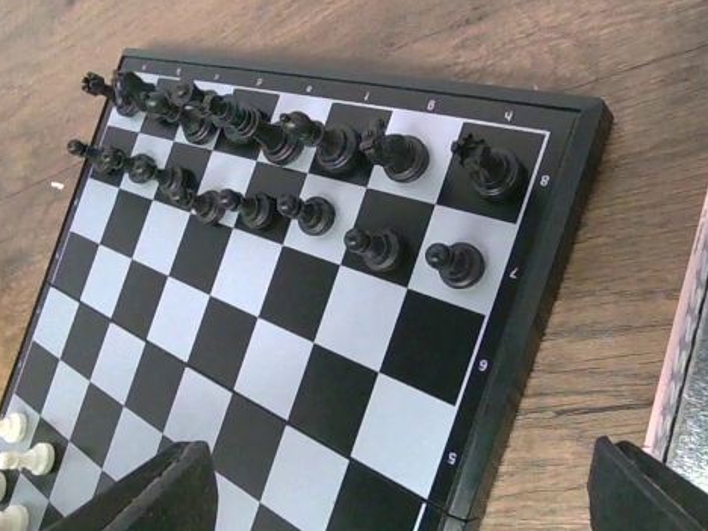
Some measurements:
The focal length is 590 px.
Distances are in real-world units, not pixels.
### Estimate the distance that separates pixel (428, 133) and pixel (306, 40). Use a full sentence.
A straight line from pixel (428, 133) to pixel (306, 40) would be 10.6 cm long.

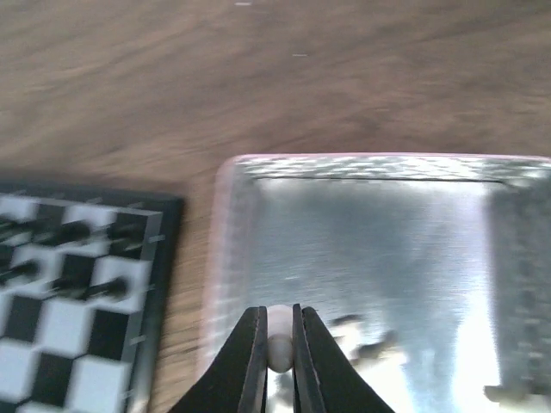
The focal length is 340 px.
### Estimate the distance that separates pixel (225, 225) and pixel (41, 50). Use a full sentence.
A straight line from pixel (225, 225) to pixel (41, 50) would be 24.3 cm long.

